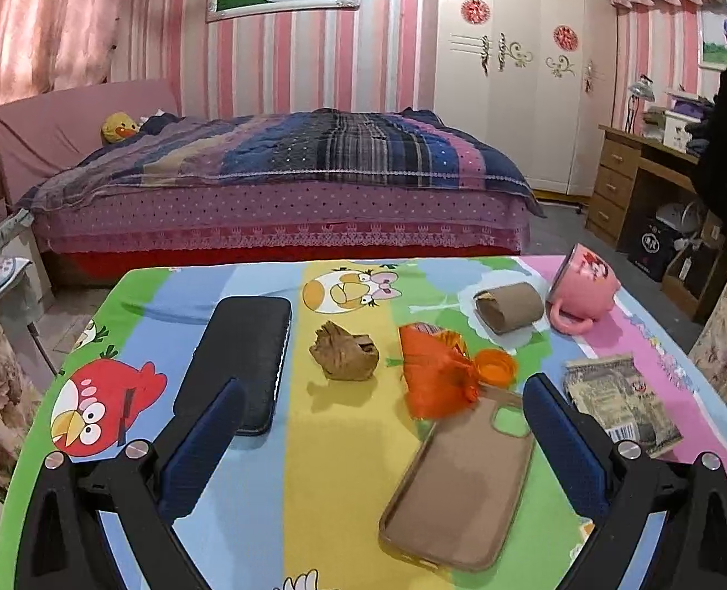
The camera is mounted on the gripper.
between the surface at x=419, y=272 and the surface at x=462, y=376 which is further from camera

surface at x=419, y=272

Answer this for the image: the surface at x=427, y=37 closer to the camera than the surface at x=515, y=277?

no

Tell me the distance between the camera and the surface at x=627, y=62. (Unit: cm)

161.9

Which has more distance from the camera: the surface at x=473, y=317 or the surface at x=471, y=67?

surface at x=471, y=67

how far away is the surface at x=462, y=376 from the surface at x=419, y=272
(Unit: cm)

18.1

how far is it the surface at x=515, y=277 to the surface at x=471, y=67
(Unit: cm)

220.8

